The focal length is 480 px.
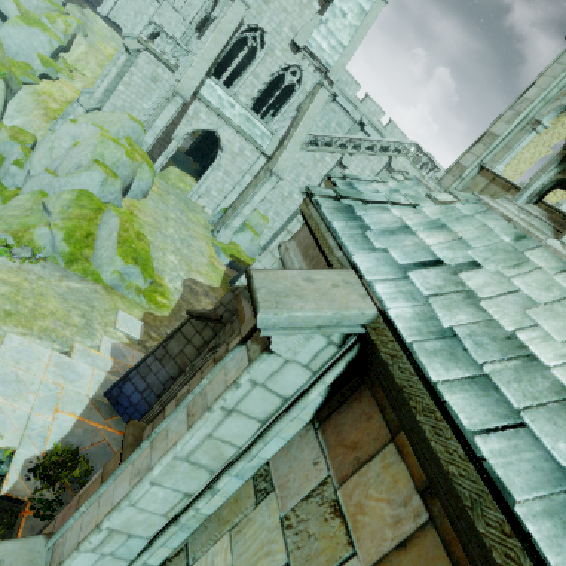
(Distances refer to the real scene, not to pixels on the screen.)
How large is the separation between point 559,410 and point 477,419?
0.51m

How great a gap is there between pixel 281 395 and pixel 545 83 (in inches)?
336

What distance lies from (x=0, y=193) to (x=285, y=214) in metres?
19.1

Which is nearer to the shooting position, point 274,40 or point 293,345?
point 293,345

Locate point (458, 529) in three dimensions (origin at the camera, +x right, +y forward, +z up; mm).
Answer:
(1009, 2615, -1415)

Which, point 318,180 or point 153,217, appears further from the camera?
point 318,180

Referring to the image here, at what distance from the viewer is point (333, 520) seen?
3.50 metres

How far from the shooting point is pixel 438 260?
430cm

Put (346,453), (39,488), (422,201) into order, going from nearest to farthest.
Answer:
(346,453) → (422,201) → (39,488)

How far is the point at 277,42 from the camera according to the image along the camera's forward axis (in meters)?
30.5

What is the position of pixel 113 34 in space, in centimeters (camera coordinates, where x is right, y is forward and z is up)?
(-1934, 5796, 2877)

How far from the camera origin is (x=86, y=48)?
4626 centimetres

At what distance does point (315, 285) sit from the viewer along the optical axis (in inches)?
159

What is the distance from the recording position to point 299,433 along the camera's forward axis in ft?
14.2

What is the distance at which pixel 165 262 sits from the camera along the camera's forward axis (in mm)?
23498

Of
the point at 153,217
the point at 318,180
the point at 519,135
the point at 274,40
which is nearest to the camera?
the point at 519,135

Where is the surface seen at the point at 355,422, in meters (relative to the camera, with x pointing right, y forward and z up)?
(0.61, 3.84, -1.15)

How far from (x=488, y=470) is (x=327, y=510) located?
5.25ft

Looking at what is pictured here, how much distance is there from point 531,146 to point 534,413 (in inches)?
309

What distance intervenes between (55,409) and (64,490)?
2.23 meters

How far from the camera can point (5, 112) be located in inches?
1312

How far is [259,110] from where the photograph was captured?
39.7m
